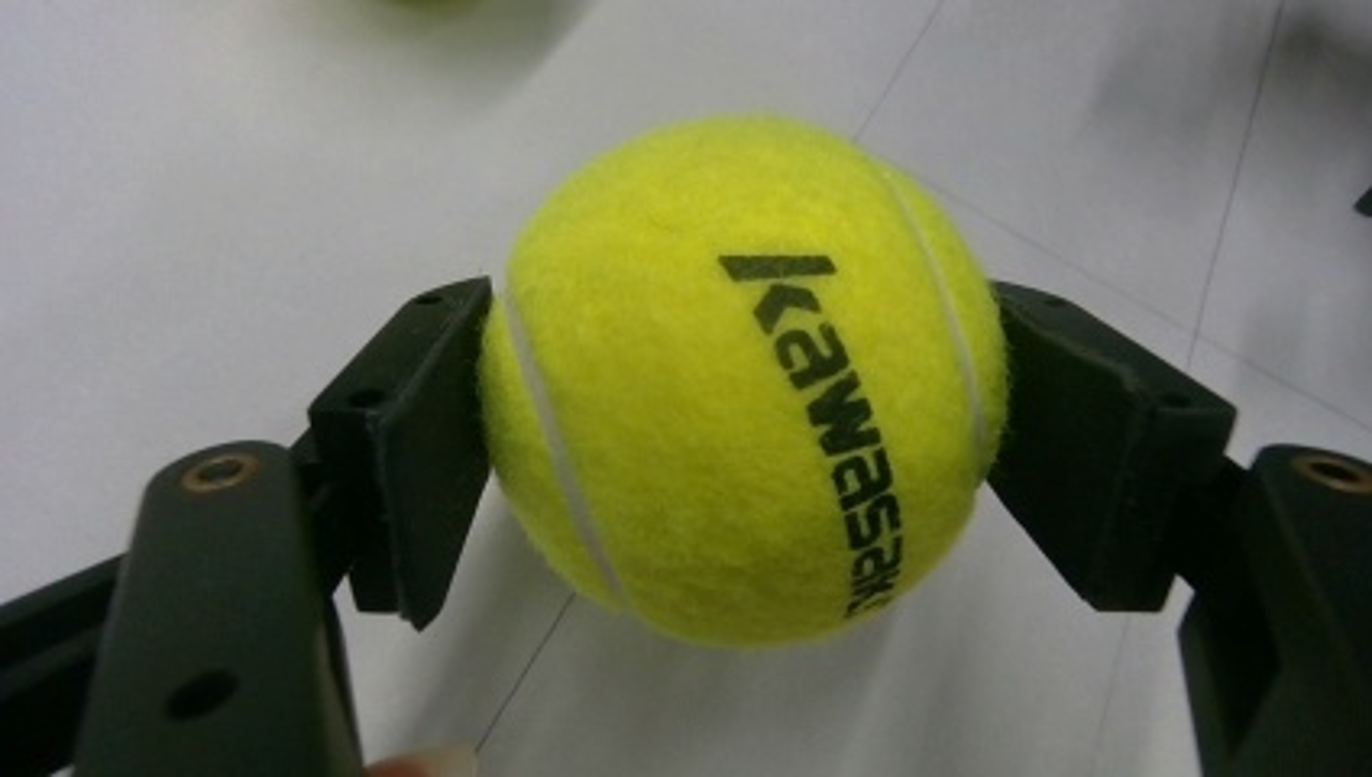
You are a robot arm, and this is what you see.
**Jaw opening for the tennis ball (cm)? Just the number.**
5.2

